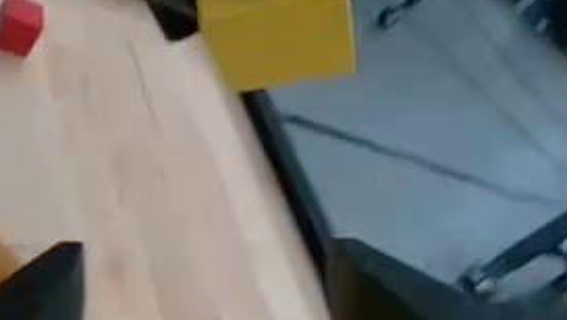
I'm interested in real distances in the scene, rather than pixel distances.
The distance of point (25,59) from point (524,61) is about 531.9 cm.
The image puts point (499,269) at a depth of 288.1 cm.
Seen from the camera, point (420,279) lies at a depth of 9.2 cm.
